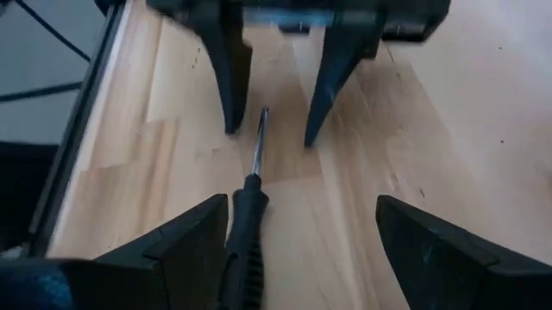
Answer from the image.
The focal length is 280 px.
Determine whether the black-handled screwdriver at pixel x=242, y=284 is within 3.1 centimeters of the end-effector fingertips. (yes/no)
no
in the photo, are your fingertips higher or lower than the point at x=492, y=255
higher
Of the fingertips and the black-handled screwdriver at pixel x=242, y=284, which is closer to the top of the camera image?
the fingertips
